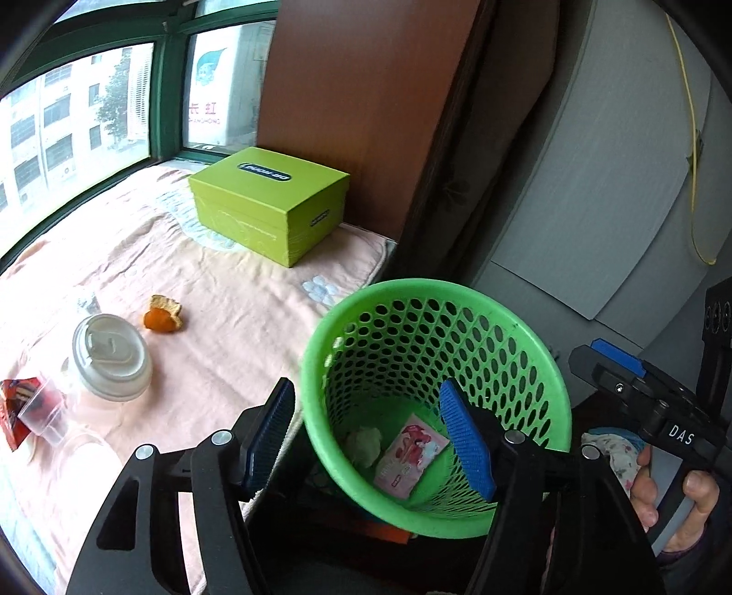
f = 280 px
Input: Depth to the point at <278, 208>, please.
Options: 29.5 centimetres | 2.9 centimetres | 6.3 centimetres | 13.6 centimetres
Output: 29.5 centimetres
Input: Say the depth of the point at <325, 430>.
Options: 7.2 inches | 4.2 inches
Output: 7.2 inches
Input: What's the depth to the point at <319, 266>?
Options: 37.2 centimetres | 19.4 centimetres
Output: 37.2 centimetres
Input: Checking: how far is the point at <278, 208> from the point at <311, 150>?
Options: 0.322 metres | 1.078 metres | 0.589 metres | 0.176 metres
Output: 0.176 metres
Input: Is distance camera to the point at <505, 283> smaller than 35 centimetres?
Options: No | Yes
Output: No
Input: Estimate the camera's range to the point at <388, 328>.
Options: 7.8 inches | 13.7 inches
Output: 13.7 inches
